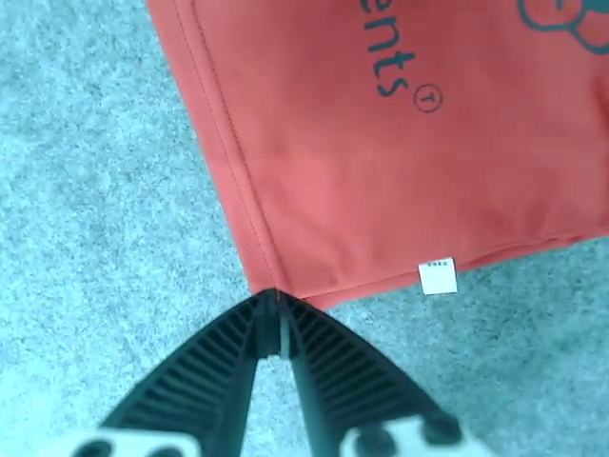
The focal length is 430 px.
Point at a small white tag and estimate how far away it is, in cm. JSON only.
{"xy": [437, 276], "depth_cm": 19.4}
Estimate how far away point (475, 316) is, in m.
0.215
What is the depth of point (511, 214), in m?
0.187
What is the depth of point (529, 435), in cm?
23.8
